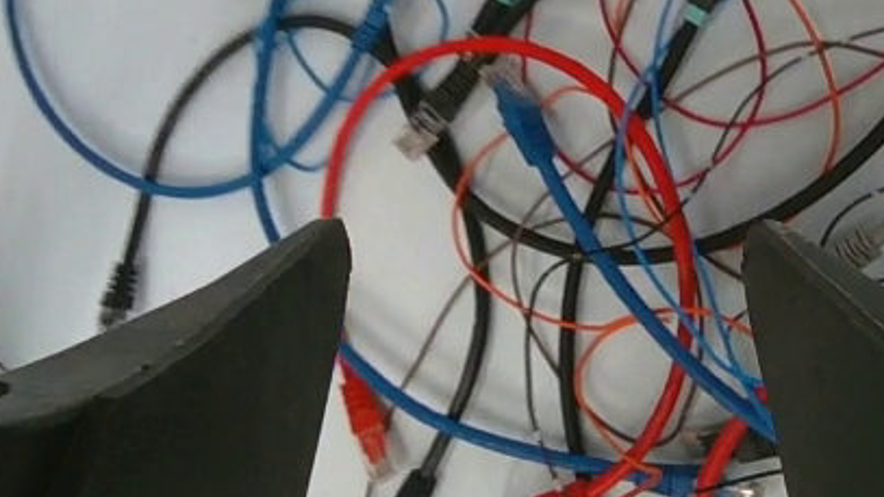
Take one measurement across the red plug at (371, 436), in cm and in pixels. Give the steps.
True size ≈ 4.3 cm
Endpoints: (356, 375), (382, 479)
Size in pixels = √((382 - 356)² + (479 - 375)²) = 107 px
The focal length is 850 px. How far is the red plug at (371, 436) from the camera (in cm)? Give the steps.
Distance = focal length × true size / size in pixels = 850 × 4.3 / 107 = 34.2 cm
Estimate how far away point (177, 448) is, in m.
0.08
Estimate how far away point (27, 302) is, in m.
0.46
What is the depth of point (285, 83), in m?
0.39
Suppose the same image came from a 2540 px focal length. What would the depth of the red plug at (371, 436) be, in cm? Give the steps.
Distance = focal length × true size / size in pixels = 2540 × 4.3 / 107 = 102.1 cm
